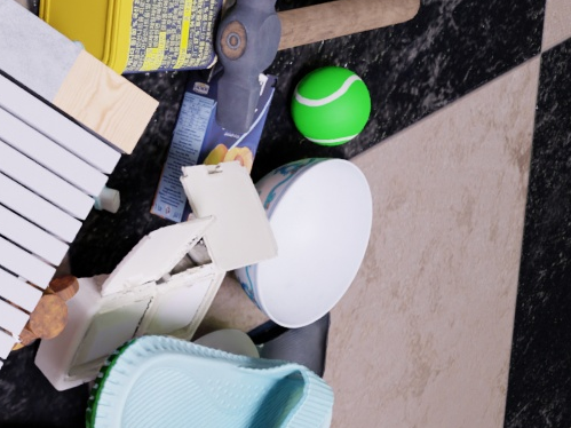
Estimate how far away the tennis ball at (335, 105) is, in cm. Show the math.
Edges: (290, 105), (371, 105)
Actual size ≈ 6.8 cm
Size in the image = 371 - 290 = 81 px
Focal length ≈ 1050 px
Distance = focal length * actual size / size in the image = 1050 * 6.8 / 81 = 88.1 cm
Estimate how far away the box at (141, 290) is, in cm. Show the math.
Edges: (52, 386), (254, 187)
Actual size ≈ 20.5 cm
Size in the image = sqrt((254 - 52)^2 + (386 - 187)^2) = 284 px
Distance = focal length * actual size / size in the image = 1050 * 20.5 / 284 = 75.8 cm
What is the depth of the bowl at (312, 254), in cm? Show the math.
Edges: (304, 159), (304, 327)
Actual size ≈ 14.0 cm
Size in the image = 327 - 159 = 168 px
Distance = focal length * actual size / size in the image = 1050 * 14.0 / 168 = 87.5 cm
